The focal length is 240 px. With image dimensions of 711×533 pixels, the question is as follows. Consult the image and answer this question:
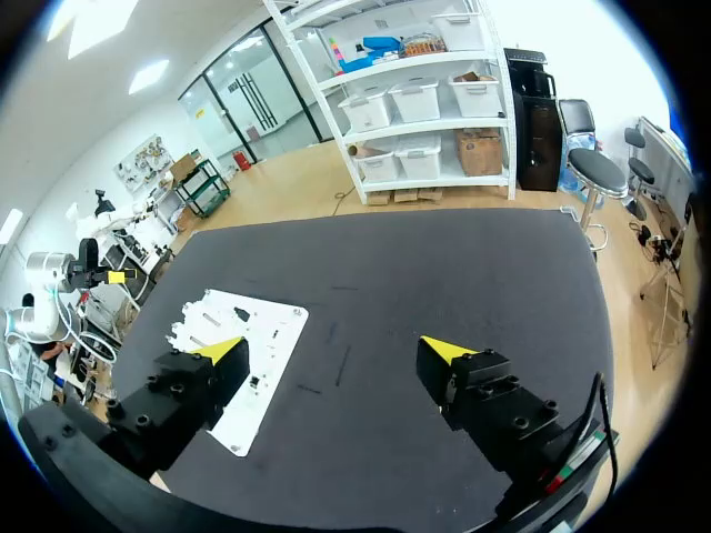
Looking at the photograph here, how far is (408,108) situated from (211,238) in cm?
117.2

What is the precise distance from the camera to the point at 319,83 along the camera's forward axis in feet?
3.622

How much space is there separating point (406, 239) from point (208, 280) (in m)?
0.494

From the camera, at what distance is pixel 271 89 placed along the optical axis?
249.4 cm

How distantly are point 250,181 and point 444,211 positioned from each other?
3.233 meters

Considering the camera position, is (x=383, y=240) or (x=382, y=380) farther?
(x=383, y=240)

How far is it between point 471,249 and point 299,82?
10.345 feet

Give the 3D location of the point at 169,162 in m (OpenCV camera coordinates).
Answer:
(-2.760, -1.547, 2.761)

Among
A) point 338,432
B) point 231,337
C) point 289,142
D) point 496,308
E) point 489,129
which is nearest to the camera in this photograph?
point 338,432

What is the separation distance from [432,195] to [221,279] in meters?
1.331

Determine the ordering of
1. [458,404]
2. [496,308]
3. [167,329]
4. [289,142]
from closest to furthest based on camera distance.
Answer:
[458,404] → [496,308] → [167,329] → [289,142]

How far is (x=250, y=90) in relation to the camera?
2522mm

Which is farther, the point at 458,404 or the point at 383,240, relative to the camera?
the point at 383,240

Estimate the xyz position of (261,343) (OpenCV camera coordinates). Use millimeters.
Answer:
(-129, 135, 344)

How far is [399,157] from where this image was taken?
4.324 ft

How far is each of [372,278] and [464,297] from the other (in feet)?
0.471

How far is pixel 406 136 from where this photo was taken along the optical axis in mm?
1392

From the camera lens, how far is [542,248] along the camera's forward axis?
0.267 m

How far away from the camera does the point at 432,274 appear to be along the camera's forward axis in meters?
0.324

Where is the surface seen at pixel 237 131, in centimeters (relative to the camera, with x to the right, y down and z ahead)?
(-163.8, -199.4, 300.4)

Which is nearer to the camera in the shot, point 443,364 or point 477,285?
point 443,364

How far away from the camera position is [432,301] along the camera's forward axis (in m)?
0.298

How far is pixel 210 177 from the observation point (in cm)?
275.0
